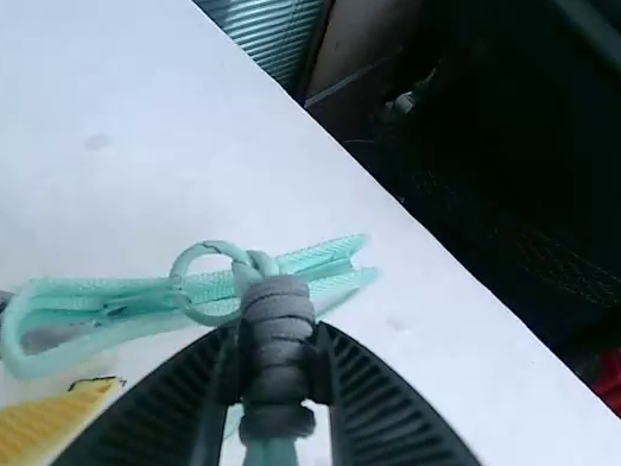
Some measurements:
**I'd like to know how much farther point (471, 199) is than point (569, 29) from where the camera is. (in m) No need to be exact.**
Depth difference is 0.19m.

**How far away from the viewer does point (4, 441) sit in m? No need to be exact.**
Estimated at 0.16m.

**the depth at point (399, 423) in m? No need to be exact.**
Looks like 0.10m.

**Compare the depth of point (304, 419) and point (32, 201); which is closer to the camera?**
Point (304, 419), it seems.

